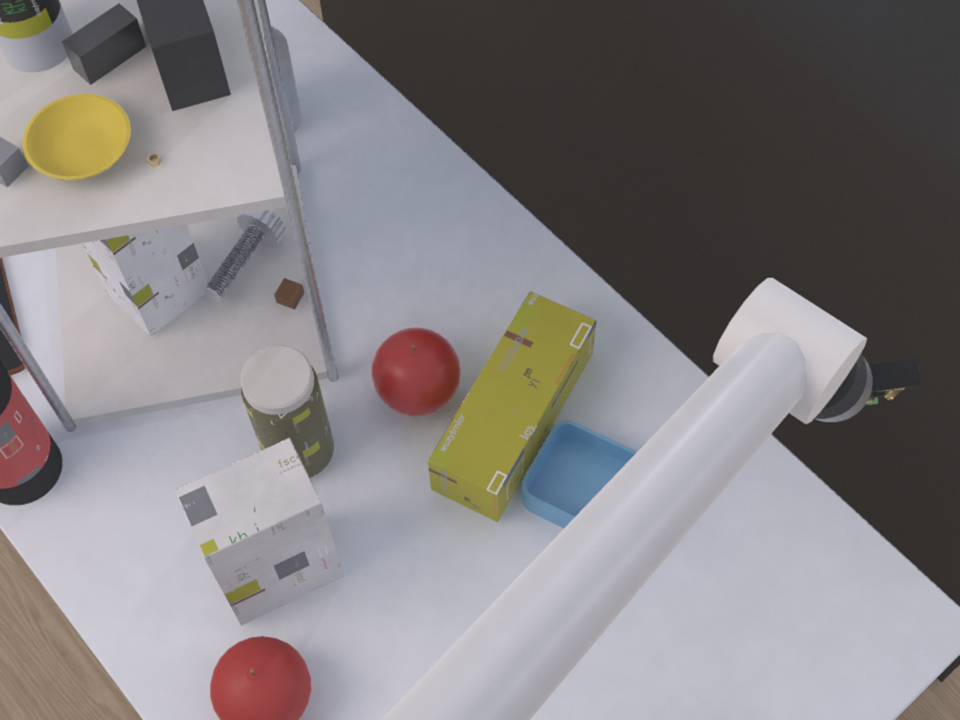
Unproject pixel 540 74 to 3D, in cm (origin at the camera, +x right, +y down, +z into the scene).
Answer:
(7.5, -35.5, 168.5)

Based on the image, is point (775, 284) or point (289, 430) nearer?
point (775, 284)

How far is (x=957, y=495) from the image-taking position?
4.968 ft

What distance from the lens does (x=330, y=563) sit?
117.4cm

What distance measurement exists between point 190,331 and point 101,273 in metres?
0.100

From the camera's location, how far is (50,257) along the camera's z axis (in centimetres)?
138.4

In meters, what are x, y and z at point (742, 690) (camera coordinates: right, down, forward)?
(0.225, 0.283, 1.159)

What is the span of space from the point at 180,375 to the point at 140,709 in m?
0.317

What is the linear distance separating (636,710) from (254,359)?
441 mm

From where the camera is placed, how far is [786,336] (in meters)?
0.764

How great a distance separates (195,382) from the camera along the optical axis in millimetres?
1296

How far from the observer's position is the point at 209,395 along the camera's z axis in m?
1.293

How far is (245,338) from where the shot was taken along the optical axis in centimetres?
131.8

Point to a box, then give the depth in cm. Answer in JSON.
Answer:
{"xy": [262, 531], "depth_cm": 105.6}

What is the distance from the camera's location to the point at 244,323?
4.353ft

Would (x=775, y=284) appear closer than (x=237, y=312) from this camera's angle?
Yes

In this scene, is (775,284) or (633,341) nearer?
(775,284)

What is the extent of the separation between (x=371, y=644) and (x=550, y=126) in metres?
0.810
